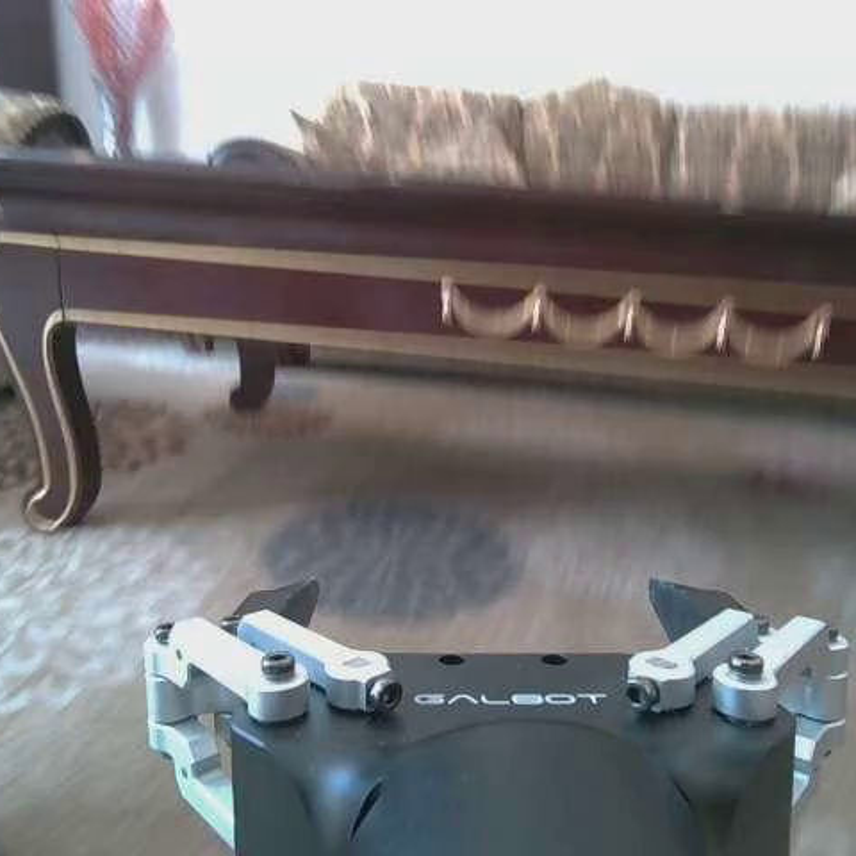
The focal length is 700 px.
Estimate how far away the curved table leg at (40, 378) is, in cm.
94.6
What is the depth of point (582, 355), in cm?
84.5
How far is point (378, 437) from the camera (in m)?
1.541
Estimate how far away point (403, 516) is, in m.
1.131
